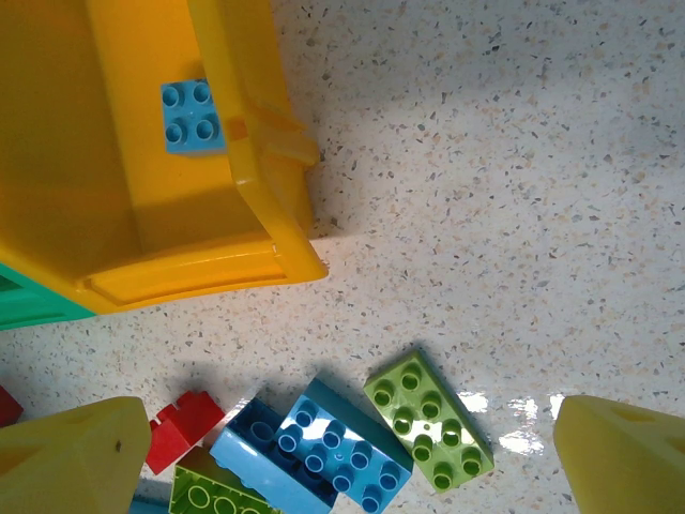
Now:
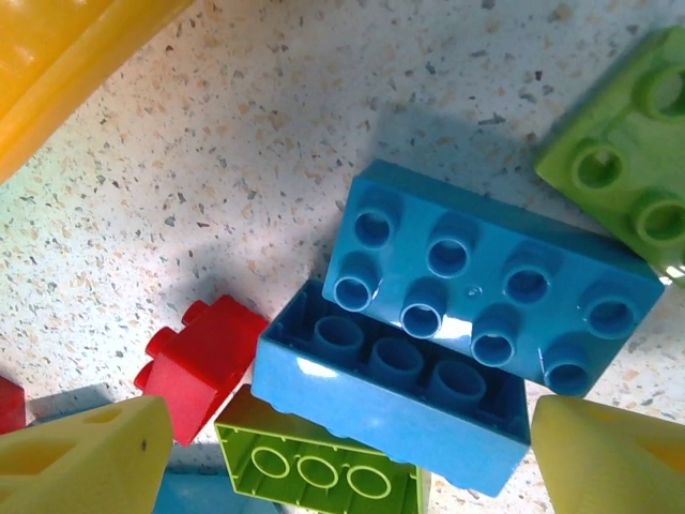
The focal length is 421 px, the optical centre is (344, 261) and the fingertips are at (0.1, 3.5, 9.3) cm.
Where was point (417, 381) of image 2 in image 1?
[292, 466]
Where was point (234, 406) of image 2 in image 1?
[189, 457]
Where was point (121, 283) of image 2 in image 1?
[141, 364]
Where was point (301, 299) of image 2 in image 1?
[248, 408]
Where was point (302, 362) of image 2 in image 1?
[242, 443]
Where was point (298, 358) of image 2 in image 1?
[240, 440]
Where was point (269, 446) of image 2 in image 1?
[202, 486]
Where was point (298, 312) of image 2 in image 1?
[245, 415]
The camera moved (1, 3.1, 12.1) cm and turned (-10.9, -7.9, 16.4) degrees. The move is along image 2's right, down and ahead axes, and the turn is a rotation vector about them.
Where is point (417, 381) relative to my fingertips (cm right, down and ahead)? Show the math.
In image 1: (292, 466)
Lens distortion: small
Corrected for the turn = (292, 466) rotated by (10.9, 7.9, -16.4) degrees = (396, 373)
Disparity in x = 396 - 417 = -21 px
Pixels from centre = 396 - 344 = 52 px
Depth = (focal length · move right - pixels from centre · move ahead) / disparity = (421 · 1 - 52 · 12.1) / (-21) = (421 - 629.2) / (-21) = -208.2 / (-21) = 9.9 cm
Right of the camera = (x - centre x) · depth / focal length = (417 - 344) · 9.9 / 421 = 1.7 cm
Down from the camera = (y - centre y) · depth / focal length = (381 - 261) · 9.9 / 421 = 2.8 cm
From the fingertips = (right, down, depth) - fingertips = (1.7, 2.8, 9.9) - (0.1, 3.5, 9.3) = (1.6, -0.7, 0.6) cm
Is that point where the fingertips would close? maybe
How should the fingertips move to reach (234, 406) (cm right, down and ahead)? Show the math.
In image 1: (189, 457)
Lens distortion: small
Corrected for the turn = (189, 457) rotated by (10.9, 7.9, -16.4) degrees = (304, 387)
Disparity in x = 304 - 234 = 70 px
Pixels from centre = 304 - 344 = -40 px
Depth = (focal length · move right - pixels from centre · move ahead) / disparity = (421 · 1 - (-40) · 12.1) / 70 = (421 - (-484)) / 70 = 905 / 70 = 12.9 cm
Right of the camera = (x - centre x) · depth / focal length = (234 - 344) · 12.9 / 421 = -3.4 cm
Down from the camera = (y - centre y) · depth / focal length = (406 - 261) · 12.9 / 421 = 4.4 cm
From the fingertips = (right, down, depth) - fingertips = (-3.4, 4.4, 12.9) - (0.1, 3.5, 9.3) = (-3.5, 0.9, 3.6) cm
Is that point where the fingertips would close? no
